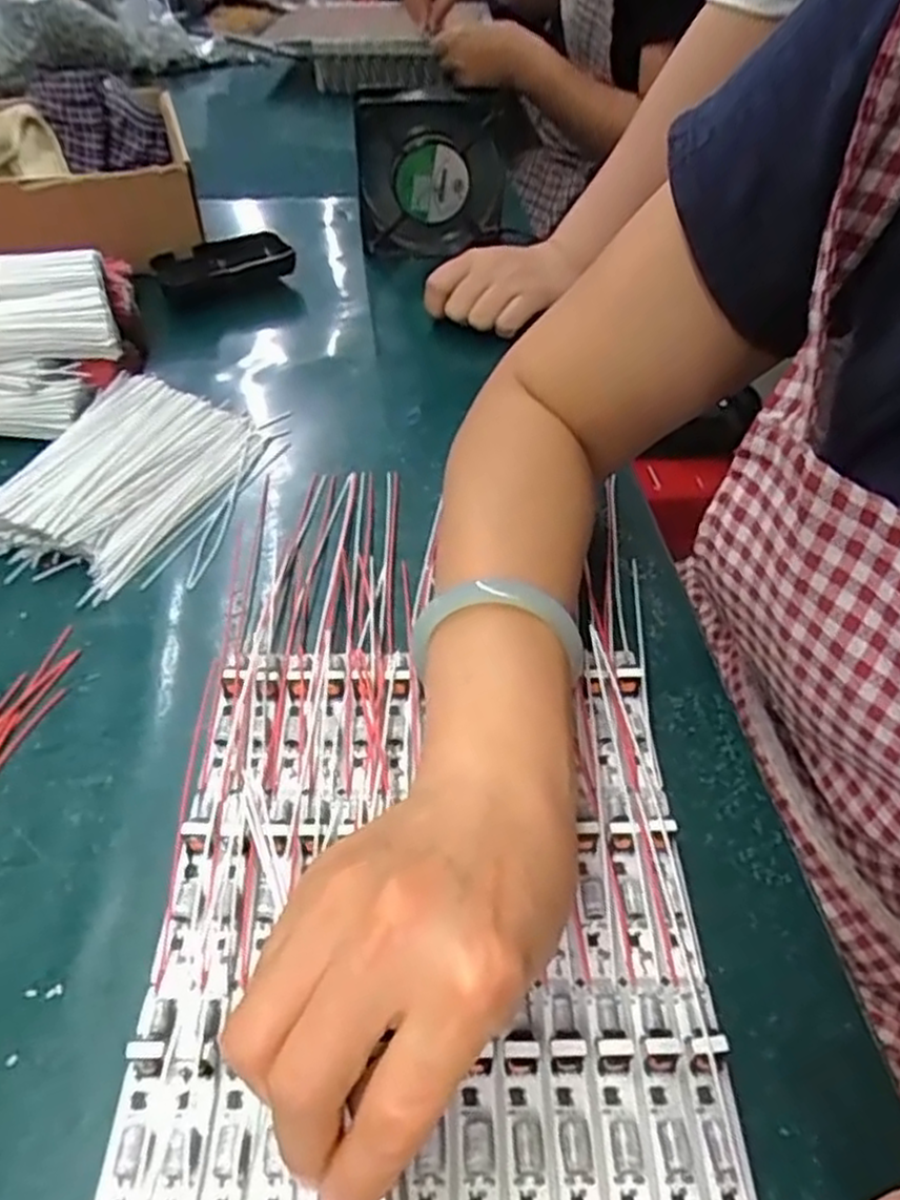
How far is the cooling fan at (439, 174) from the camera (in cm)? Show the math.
Opposite edges: (430, 92), (430, 258)
Physical size ≈ 13.6 cm
Size in the image = 258 − 92 = 166 px
Focal length ≈ 780 px
Distance from the camera = focal length × physical size ÷ size in the image = 780 × 13.6 ÷ 166 = 63.9 cm
